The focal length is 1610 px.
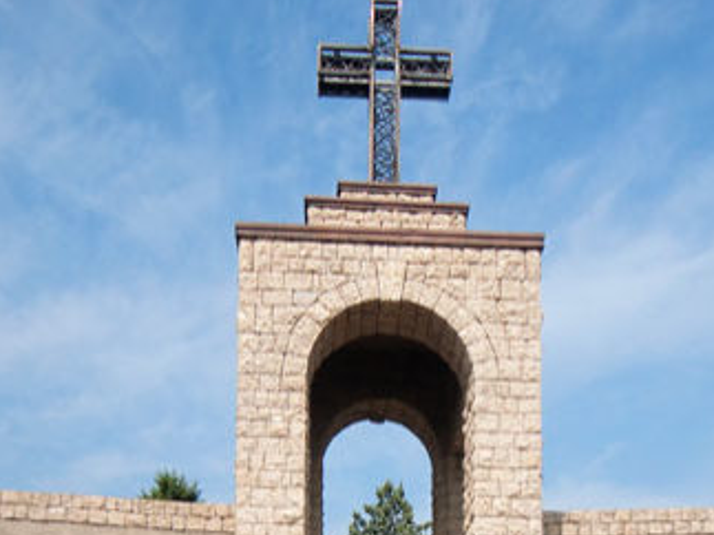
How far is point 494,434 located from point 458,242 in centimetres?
220

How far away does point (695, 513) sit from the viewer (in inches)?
799

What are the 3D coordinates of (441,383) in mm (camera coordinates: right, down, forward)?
(1112, 1542, 21349)

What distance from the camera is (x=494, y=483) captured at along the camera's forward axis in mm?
17358

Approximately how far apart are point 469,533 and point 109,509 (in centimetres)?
473

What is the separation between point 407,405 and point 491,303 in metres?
4.01

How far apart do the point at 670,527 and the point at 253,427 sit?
606 centimetres

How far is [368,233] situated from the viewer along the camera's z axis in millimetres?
18130

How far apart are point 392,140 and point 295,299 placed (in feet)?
10.9

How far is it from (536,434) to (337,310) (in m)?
2.57

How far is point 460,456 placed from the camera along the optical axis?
811 inches

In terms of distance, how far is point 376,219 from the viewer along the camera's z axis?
19562 mm

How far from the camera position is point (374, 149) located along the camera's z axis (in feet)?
66.6

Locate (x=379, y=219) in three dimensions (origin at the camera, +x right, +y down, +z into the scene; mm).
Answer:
(266, -569, 19562)

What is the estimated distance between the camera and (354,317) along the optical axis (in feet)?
61.5

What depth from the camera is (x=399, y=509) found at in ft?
128

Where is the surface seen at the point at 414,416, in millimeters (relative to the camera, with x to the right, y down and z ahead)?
(774, 2015, 21701)

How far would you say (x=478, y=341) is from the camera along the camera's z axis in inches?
699
